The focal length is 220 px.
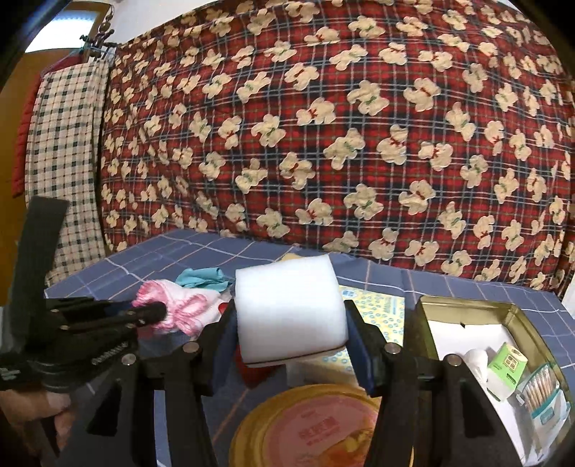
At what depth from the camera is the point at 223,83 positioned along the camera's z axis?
15.42 inches

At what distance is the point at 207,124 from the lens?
437 mm

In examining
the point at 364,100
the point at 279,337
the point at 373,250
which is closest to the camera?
the point at 279,337

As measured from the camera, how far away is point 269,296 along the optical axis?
0.370ft

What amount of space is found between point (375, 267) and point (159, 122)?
68.1 centimetres

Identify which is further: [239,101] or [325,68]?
[239,101]

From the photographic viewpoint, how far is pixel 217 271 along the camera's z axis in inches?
10.24

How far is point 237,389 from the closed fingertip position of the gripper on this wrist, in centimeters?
11.5

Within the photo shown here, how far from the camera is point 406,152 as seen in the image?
34.1 centimetres

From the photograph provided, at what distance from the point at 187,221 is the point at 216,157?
0.769 ft

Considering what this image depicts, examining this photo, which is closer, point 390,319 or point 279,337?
point 279,337

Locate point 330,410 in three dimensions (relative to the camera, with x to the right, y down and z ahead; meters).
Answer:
(0.025, 0.102, 0.109)

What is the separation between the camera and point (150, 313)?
15.4cm

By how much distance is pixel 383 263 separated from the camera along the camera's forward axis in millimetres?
452

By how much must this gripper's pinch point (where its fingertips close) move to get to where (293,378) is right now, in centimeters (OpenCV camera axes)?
(0.1, 7.7, 3.9)

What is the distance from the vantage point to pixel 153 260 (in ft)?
1.29

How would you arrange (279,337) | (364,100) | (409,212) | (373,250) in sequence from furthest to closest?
(373,250) > (409,212) > (364,100) > (279,337)

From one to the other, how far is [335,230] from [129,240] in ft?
2.53

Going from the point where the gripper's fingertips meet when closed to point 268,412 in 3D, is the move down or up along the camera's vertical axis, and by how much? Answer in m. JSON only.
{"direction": "down", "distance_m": 0.066}

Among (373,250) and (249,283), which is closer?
(249,283)

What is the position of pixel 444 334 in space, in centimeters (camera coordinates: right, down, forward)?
(20.3, 11.4, 22.2)

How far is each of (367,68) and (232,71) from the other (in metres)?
0.30

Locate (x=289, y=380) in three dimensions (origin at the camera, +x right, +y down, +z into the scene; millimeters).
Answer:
(0, 119, 172)

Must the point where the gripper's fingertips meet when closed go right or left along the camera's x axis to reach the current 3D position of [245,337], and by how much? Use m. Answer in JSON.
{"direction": "left", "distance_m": 0.023}

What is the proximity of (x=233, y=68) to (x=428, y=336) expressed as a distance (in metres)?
0.61

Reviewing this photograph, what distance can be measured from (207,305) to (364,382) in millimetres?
158

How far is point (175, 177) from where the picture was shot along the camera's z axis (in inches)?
21.04
